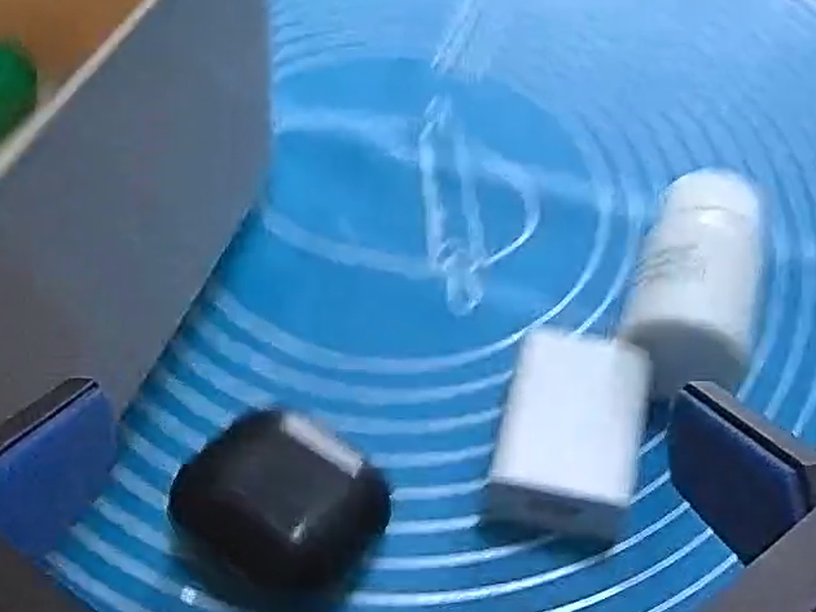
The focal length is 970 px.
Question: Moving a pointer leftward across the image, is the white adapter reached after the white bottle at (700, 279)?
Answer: yes

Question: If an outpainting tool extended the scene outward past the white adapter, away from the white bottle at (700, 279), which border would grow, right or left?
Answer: left

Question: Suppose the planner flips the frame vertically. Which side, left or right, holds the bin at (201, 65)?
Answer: left

